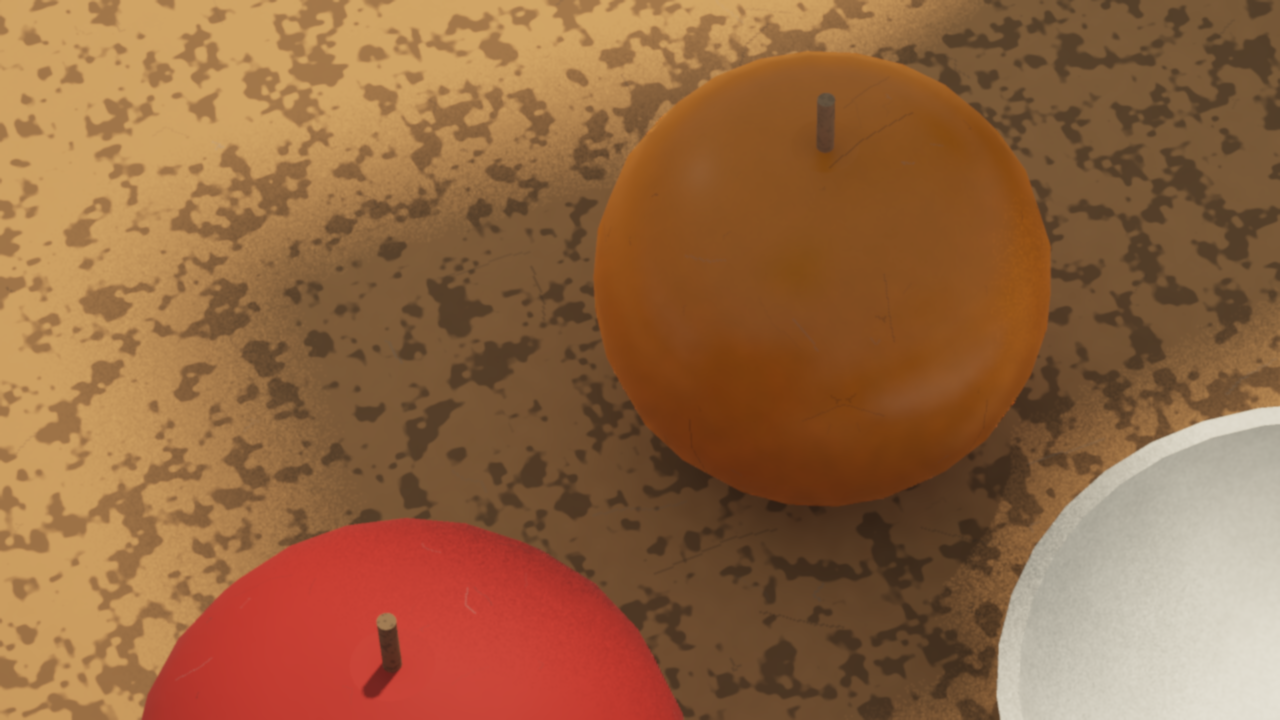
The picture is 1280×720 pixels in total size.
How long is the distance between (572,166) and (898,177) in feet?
0.306

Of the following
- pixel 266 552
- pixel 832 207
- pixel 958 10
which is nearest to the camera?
pixel 832 207

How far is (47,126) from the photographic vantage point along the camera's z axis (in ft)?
2.096

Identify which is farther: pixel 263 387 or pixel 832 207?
pixel 263 387

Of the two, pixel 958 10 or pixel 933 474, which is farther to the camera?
pixel 958 10

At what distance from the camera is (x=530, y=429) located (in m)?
0.601

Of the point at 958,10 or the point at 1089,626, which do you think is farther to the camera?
the point at 958,10

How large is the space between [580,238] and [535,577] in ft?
0.400

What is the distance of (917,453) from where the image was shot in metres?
0.560

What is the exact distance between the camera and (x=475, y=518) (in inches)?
23.30

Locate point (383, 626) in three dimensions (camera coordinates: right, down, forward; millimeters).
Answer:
(-32, 33, 487)

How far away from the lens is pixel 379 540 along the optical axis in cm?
51.4

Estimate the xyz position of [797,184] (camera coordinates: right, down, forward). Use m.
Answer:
(0.022, -0.025, 0.550)

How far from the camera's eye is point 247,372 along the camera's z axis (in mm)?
609

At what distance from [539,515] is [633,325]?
45 millimetres

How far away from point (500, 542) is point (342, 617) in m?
0.028

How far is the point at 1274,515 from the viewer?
0.572 metres

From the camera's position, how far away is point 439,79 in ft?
2.109

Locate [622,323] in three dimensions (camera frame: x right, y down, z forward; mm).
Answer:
(-3, -5, 564)

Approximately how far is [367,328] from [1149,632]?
133mm

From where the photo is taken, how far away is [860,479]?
0.562 meters

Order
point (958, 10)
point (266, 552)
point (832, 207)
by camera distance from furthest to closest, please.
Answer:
point (958, 10), point (266, 552), point (832, 207)

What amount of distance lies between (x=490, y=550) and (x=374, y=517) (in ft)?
0.269
